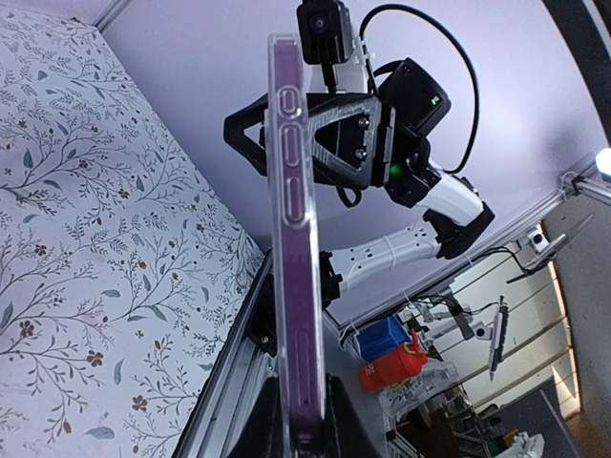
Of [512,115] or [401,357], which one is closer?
[512,115]

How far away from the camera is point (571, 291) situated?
3342mm

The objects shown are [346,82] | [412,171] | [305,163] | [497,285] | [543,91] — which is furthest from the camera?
[497,285]

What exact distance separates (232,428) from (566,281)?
4804mm

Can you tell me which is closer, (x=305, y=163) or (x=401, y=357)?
(x=305, y=163)

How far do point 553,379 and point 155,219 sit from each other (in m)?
4.058

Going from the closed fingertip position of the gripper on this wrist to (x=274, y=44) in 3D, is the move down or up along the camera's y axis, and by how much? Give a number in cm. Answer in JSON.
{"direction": "up", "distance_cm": 10.4}

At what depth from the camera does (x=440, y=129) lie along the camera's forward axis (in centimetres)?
65.1

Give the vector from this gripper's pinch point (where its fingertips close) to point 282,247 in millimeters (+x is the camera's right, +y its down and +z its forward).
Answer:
(-5, -47, -20)

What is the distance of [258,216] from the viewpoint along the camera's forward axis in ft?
2.421

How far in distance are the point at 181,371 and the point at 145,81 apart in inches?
25.29

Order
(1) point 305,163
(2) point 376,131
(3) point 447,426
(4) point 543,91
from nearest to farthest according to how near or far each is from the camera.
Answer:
1. (1) point 305,163
2. (2) point 376,131
3. (4) point 543,91
4. (3) point 447,426

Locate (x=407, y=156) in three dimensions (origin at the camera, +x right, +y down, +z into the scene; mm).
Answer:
(108, -72, 321)

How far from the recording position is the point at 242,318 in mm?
511

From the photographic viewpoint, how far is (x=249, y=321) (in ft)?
1.702

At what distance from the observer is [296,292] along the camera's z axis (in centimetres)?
7.2

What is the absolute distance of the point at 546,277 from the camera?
148.96 inches

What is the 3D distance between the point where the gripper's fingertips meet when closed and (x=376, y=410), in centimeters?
76.9

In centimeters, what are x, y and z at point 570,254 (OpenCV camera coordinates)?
(326.8, 35.7, 304.5)

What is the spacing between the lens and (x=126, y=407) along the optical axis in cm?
24.7

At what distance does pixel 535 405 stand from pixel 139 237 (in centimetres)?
383.4

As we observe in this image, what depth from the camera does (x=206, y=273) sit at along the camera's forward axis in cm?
49.8

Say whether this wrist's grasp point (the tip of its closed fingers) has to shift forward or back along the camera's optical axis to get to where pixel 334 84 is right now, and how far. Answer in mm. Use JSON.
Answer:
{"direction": "forward", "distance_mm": 137}

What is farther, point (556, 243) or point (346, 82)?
point (556, 243)

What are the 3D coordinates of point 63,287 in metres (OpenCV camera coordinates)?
(-0.240, 0.063, 0.262)

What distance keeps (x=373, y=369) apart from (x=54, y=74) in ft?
3.037

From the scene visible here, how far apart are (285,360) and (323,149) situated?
0.131 metres
